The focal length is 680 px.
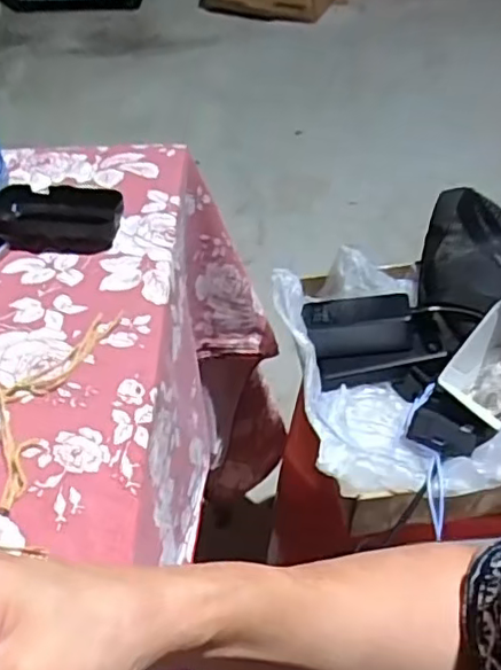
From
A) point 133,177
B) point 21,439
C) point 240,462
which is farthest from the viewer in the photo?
point 240,462

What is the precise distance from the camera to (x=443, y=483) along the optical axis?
623mm

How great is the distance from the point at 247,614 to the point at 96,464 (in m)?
0.174

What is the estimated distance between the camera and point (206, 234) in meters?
0.735

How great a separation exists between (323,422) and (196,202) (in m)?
0.262

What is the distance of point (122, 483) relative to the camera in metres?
0.409

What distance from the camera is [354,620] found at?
31.8 cm

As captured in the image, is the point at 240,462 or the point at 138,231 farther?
the point at 240,462

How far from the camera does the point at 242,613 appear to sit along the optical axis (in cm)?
27.7

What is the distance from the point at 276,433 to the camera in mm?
1064

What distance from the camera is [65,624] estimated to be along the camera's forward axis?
0.231m

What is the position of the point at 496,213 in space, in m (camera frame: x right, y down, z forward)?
(0.296, -0.145, 0.817)

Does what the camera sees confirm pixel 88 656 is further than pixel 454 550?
No

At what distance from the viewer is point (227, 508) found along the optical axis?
48.30 inches

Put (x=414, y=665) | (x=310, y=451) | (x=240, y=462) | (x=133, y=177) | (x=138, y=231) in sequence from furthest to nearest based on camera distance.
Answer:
(x=240, y=462), (x=310, y=451), (x=133, y=177), (x=138, y=231), (x=414, y=665)

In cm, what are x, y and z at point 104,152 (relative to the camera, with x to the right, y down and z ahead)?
(-14.1, -17.7, 67.0)

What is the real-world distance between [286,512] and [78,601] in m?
0.570

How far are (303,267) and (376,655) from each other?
5.605 feet

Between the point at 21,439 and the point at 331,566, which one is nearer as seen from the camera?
the point at 331,566

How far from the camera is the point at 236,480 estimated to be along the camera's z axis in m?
1.082

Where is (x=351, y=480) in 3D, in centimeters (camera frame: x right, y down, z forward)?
(9.5, 13.7, 63.3)

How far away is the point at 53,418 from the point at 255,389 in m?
0.549

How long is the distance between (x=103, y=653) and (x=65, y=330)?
306 millimetres
